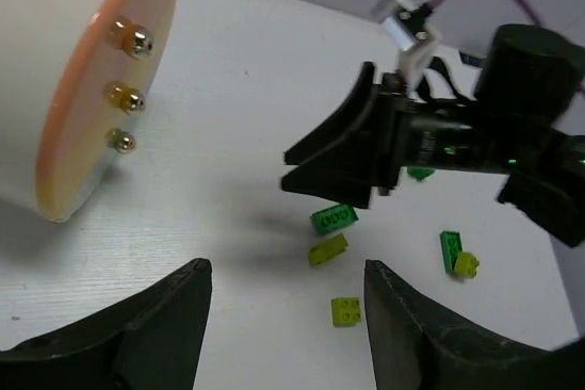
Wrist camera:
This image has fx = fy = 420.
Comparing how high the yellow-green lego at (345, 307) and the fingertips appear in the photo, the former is lower.
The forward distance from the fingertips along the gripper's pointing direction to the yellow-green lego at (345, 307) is 7 inches.
